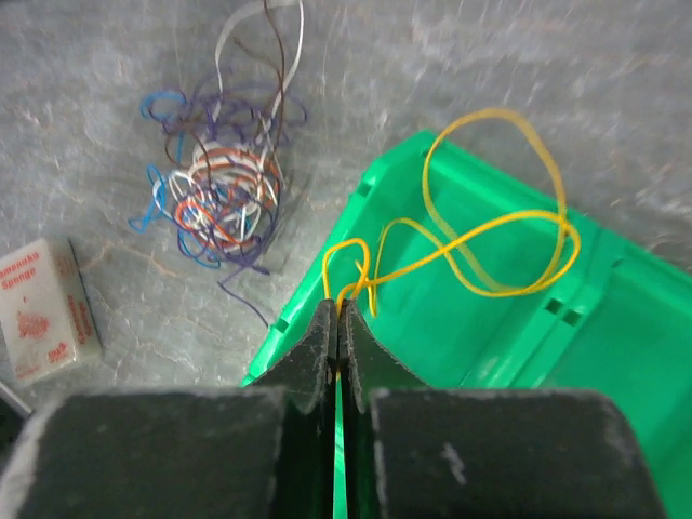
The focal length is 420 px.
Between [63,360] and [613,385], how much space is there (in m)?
0.407

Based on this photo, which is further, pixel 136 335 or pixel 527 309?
pixel 136 335

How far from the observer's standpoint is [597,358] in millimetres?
264

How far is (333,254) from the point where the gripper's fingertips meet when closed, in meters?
0.087

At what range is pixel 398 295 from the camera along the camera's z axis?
29.7 cm

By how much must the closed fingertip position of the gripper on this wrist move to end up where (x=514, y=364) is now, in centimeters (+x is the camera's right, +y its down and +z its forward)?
(8.5, 3.3, 5.5)

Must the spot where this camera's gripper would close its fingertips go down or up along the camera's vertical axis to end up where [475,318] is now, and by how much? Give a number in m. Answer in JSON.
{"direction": "down", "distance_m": 0.021}

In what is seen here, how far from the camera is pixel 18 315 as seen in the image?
0.357 m

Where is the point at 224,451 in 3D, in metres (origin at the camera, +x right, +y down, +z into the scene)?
(-0.010, 0.015, 0.033)

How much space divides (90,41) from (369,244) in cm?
33.7

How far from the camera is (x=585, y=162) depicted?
0.273 m

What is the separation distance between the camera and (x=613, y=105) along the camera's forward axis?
0.270 meters

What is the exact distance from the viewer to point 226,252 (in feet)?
1.100

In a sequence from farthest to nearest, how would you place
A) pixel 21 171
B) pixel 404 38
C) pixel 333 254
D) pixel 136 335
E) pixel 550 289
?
pixel 21 171, pixel 136 335, pixel 404 38, pixel 333 254, pixel 550 289

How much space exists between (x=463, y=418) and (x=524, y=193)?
24.1cm

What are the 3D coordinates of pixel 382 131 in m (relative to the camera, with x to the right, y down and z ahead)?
(0.028, -0.094, 0.309)

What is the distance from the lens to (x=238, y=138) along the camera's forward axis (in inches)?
13.38

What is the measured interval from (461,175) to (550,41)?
0.123 m

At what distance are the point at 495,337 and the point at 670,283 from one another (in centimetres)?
9.6

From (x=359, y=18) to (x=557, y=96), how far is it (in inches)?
6.08

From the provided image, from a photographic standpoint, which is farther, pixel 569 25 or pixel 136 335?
pixel 136 335

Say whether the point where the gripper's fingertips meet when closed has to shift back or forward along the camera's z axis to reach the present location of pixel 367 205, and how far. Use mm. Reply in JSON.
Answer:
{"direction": "forward", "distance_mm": 82}

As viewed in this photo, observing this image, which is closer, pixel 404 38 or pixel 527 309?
pixel 527 309

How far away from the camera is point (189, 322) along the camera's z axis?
34.5cm

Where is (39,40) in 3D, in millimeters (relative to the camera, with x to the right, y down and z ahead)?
(-292, -210, 401)

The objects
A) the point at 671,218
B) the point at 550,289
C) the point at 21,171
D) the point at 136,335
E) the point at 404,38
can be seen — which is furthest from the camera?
the point at 21,171

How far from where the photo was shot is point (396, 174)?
24.1 centimetres
